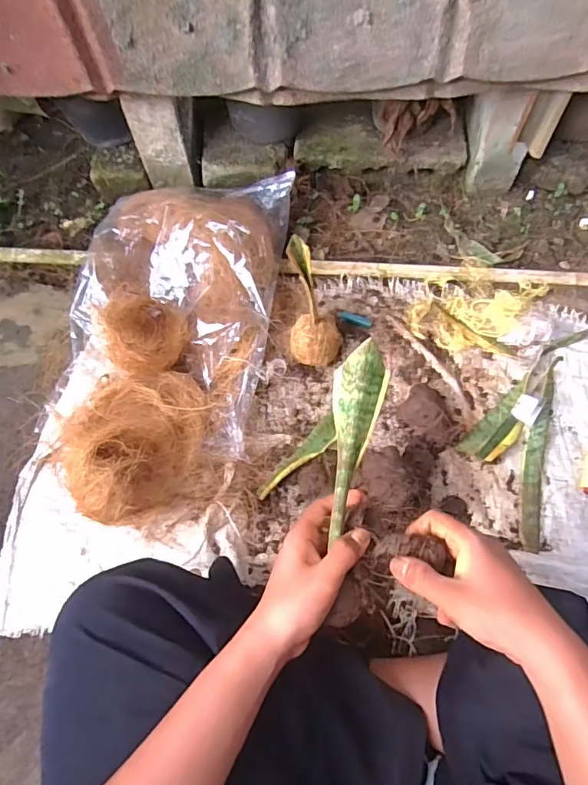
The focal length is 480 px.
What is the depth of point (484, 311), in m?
0.739
